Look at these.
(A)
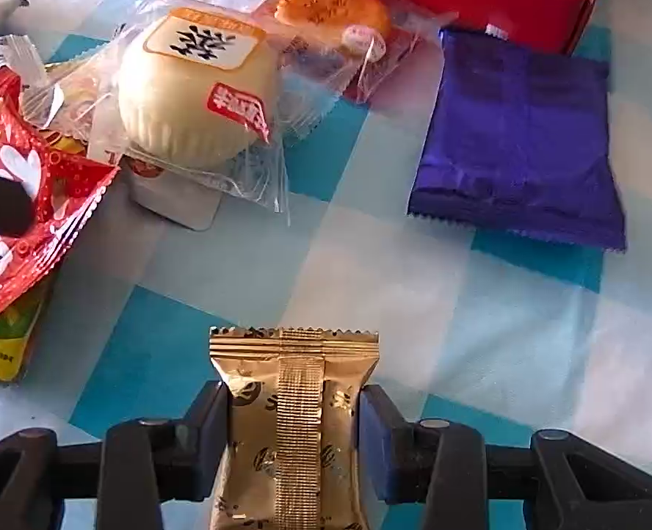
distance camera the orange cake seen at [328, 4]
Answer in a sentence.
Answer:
Judging by eye, the orange cake seen at [328, 4] is 225 millimeters from the camera.
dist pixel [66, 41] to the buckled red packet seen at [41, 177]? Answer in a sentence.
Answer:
Pixel [66, 41] and the buckled red packet seen at [41, 177] sit about 123 millimeters from each other.
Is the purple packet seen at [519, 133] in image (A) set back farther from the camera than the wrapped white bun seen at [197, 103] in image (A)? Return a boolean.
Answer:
True
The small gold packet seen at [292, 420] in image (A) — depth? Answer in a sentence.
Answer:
The range from the camera to the small gold packet seen at [292, 420] in image (A) is 129 millimeters.
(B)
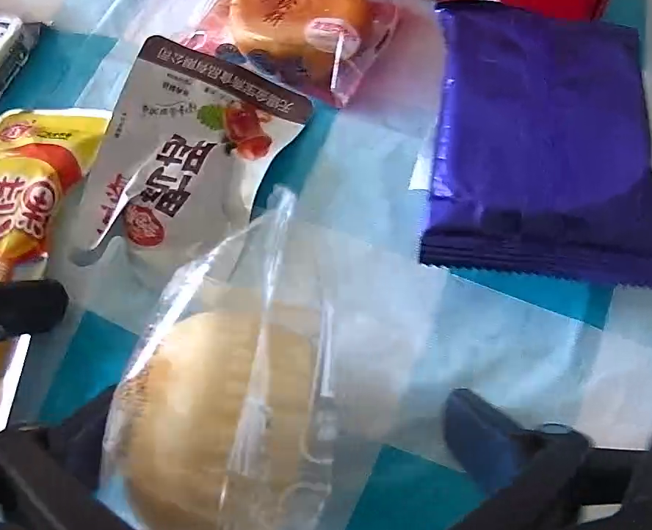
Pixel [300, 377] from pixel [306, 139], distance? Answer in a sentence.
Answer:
A straight line from pixel [300, 377] to pixel [306, 139] would be 104 millimeters long.
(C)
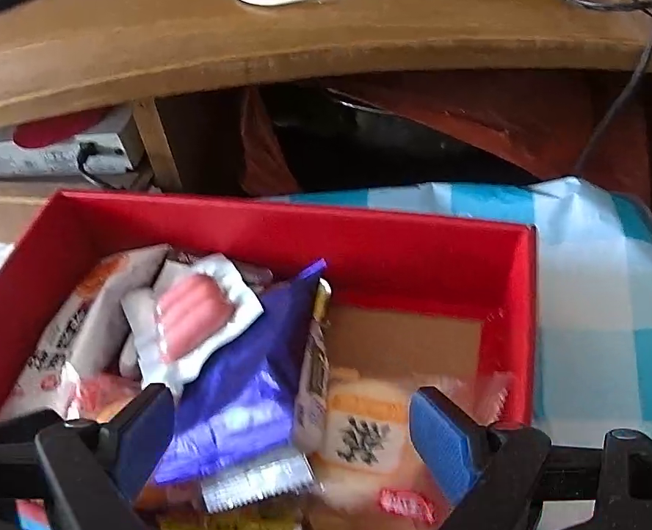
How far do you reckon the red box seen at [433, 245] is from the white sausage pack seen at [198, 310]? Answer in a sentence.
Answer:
A string stretched from the red box seen at [433, 245] to the white sausage pack seen at [198, 310] would measure 119 millimeters.
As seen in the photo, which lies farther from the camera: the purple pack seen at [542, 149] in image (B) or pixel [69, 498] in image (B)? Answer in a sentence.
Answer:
Of the purple pack seen at [542, 149] in image (B) and pixel [69, 498] in image (B), the one sitting further away is the purple pack seen at [542, 149] in image (B).
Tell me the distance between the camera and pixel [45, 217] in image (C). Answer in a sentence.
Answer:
Pixel [45, 217] in image (C) has a depth from the camera of 303 millimeters.
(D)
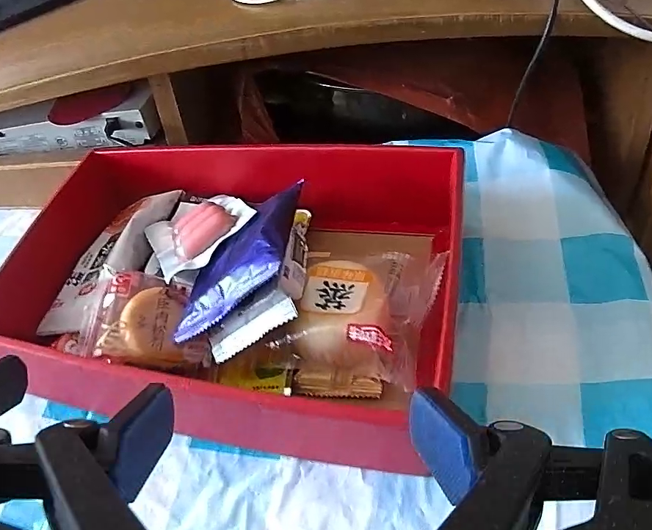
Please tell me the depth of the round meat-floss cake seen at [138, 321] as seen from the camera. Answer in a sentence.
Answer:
From the viewpoint of this photo, the round meat-floss cake seen at [138, 321] is 293 millimeters away.
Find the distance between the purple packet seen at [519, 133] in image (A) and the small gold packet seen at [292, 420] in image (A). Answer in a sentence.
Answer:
A straight line from the purple packet seen at [519, 133] in image (A) to the small gold packet seen at [292, 420] in image (A) would be 130 millimeters long.
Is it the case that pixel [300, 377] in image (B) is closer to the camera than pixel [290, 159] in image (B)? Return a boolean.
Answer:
True
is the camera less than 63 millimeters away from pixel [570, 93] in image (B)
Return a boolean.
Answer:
False
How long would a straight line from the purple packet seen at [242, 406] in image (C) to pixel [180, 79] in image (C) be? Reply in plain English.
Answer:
Straight-line distance, the purple packet seen at [242, 406] in image (C) to pixel [180, 79] in image (C): 175 millimeters.
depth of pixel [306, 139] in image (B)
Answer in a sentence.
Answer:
Pixel [306, 139] in image (B) appears at a camera distance of 190 millimeters.
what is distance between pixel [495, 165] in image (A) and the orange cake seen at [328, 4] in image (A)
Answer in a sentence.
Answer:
The vector from pixel [495, 165] in image (A) to the orange cake seen at [328, 4] in image (A) has a length of 108 millimeters.
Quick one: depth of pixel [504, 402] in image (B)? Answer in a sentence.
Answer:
The z-distance from the camera to pixel [504, 402] in image (B) is 155 millimeters.
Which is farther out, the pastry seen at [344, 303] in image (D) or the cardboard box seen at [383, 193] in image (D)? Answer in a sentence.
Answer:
Of the pastry seen at [344, 303] in image (D) and the cardboard box seen at [383, 193] in image (D), the more remote from the camera is the cardboard box.
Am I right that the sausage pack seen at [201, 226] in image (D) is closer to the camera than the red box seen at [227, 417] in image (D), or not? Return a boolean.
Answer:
False
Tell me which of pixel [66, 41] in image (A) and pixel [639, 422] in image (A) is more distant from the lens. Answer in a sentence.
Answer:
Ranking pixel [66, 41] in image (A) and pixel [639, 422] in image (A) by depth, the farther comes out as pixel [66, 41] in image (A).
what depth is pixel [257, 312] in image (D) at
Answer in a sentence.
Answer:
Looking through the camera, pixel [257, 312] in image (D) is about 274 millimeters away.
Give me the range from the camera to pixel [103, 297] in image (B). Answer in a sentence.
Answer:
Along the camera's viewing axis, pixel [103, 297] in image (B) is 178 millimeters out.
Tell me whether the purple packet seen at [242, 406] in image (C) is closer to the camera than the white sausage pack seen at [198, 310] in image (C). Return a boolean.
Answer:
True
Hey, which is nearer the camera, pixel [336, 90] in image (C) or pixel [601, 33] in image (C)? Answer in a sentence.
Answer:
Of pixel [336, 90] in image (C) and pixel [601, 33] in image (C), the lower depth value goes to pixel [601, 33] in image (C).
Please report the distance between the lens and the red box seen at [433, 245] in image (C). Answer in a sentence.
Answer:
In camera coordinates, the red box seen at [433, 245] in image (C) has a depth of 268 millimeters.
